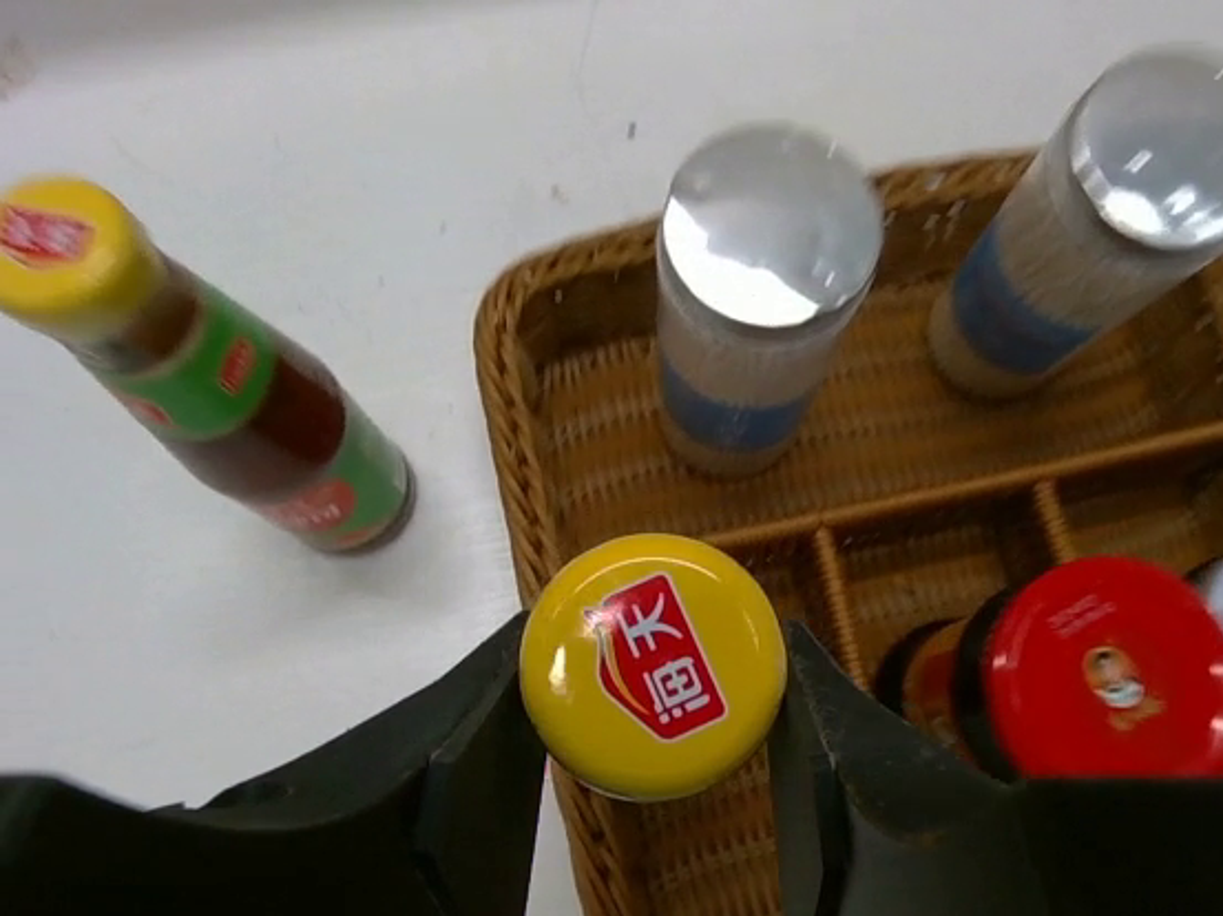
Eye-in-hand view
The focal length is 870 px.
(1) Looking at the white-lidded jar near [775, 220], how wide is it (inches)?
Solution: 2.0
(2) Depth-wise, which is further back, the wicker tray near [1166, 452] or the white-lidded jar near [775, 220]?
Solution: wicker tray
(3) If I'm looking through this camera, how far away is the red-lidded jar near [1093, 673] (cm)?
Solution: 21.2
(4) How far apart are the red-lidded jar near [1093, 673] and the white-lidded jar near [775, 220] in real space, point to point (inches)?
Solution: 5.5
